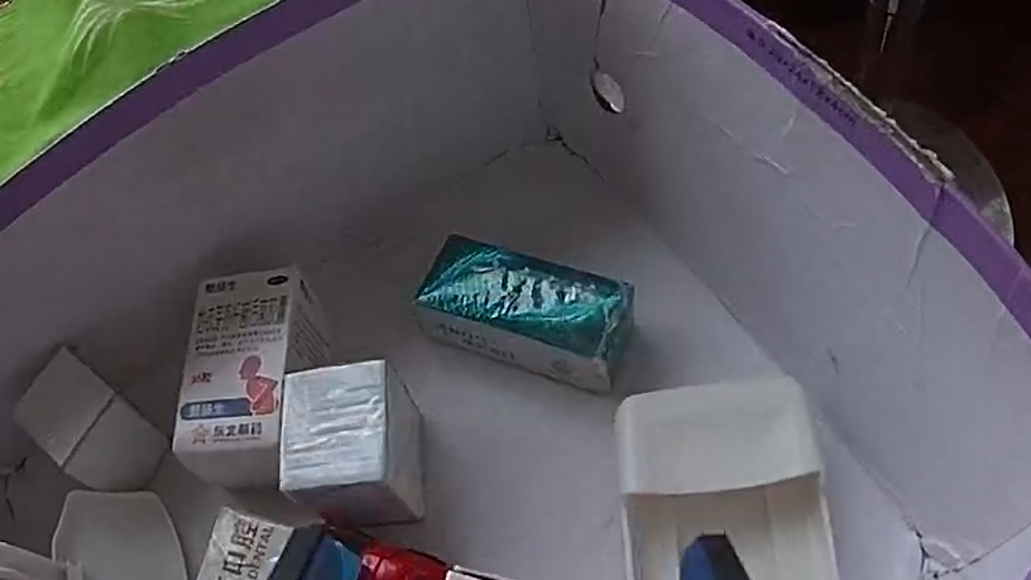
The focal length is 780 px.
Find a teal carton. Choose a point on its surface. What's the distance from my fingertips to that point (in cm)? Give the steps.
Where the fingertips would meet: pixel (520, 556), depth: about 12.9 cm
Teal carton: pixel (528, 310), depth: about 25.1 cm
Forward = object depth - fingertip depth = 25.1 - 12.9 = 12.2 cm
Right of the fingertips: about 0.4 cm
Down from the fingertips: about -4.7 cm
Distance = sqrt(forward^2 + right^2 + down^2) = sqrt(12.2^2 + 0.4^2 + (-4.7)^2) = 13.1 cm
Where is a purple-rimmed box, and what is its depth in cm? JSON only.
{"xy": [938, 202], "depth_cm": 15.4}
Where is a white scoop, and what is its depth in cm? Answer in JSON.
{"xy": [724, 499], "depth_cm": 22.9}
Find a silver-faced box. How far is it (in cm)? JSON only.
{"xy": [354, 442], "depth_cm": 22.1}
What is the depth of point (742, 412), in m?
0.23
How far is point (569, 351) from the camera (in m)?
0.25
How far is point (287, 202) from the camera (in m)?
0.28
